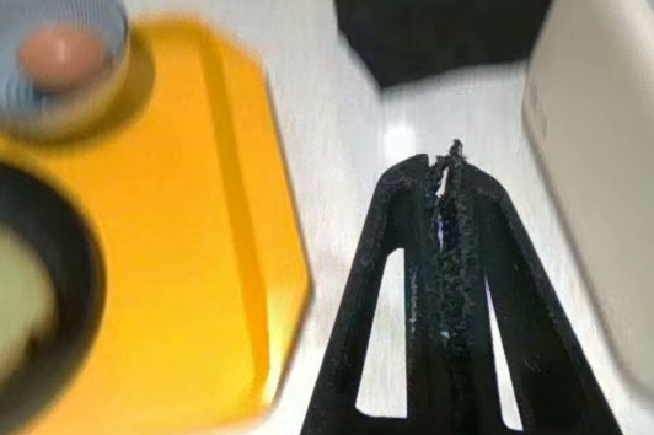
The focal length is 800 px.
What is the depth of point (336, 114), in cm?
54.2
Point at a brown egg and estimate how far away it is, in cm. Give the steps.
Location: (64, 58)
Edge pixels: (20, 69), (102, 42)
Span in pixels = sqrt((102 - 20)^2 + (69 - 42)^2) = 86 px
Real span: about 5.2 cm
Distance from the camera = focal length * real span / span in pixels = 800 * 5.2 / 86 = 48.4 cm
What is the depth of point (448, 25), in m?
0.590
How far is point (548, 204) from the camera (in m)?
0.508
